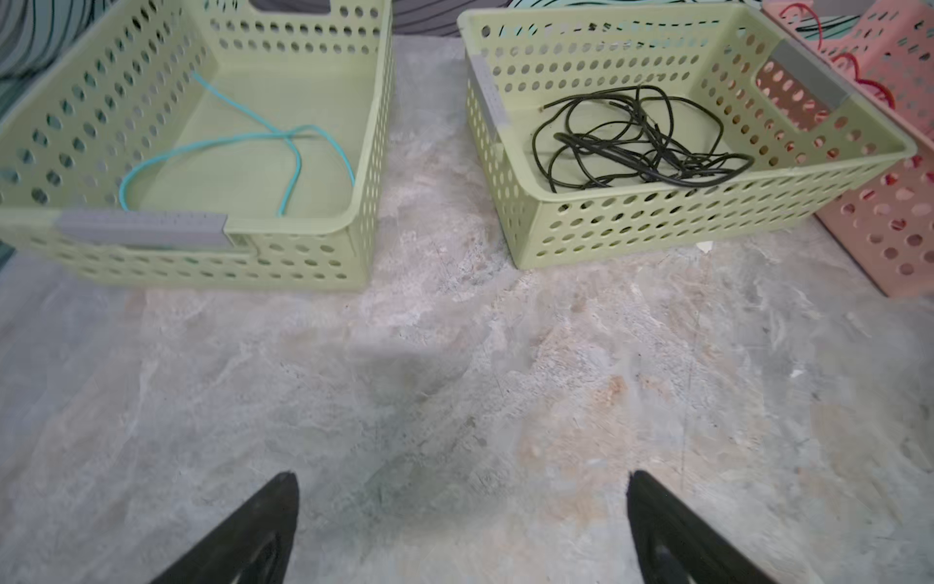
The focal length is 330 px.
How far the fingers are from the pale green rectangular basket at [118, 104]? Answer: Close to 35.7 centimeters.
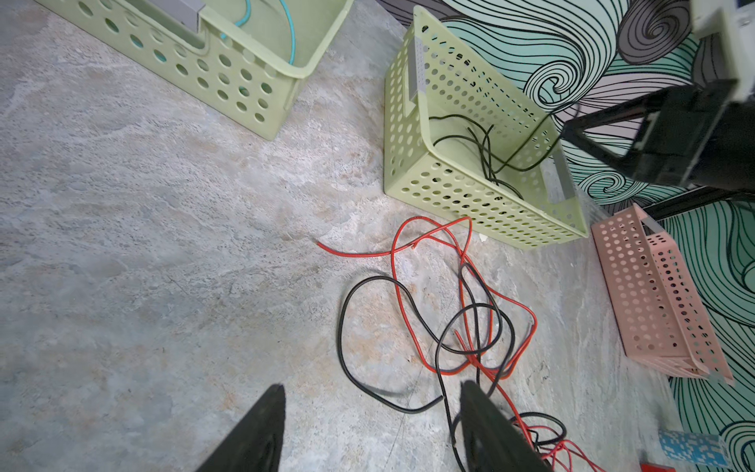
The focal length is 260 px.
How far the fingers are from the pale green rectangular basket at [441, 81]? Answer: Close to 40.4 centimeters.
